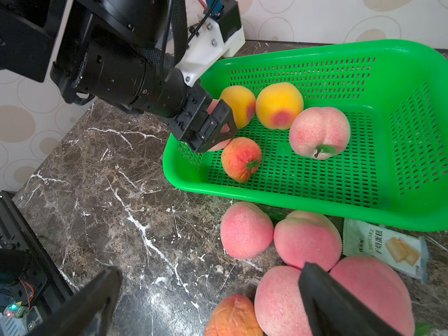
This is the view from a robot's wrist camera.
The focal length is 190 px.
If the snack packet at pixel [402, 250] tows the orange-red peach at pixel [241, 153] behind it, which way is the pair heading in the image, left or right?
Answer:
right
Would the snack packet at pixel [402, 250] have to move leftward in the image to sit directly above or below the orange-red peach?
Answer:
yes
When handing tools across in bottom-to-top image order, which of the snack packet at pixel [402, 250] or the orange-red peach passes over first?
Answer:
the snack packet
Would a small pan to the left move the green basket at pixel [404, 179] closer to the edge of the picture?
Answer:
yes
